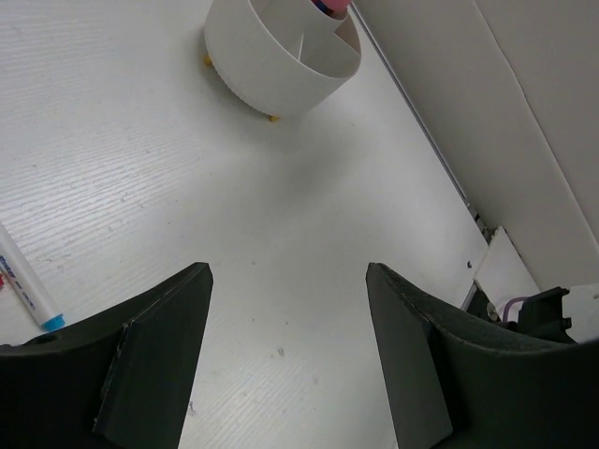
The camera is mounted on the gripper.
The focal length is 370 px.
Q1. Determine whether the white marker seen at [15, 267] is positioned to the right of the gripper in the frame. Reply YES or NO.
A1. NO

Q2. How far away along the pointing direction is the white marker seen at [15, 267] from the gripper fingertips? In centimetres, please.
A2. Around 3.9 centimetres

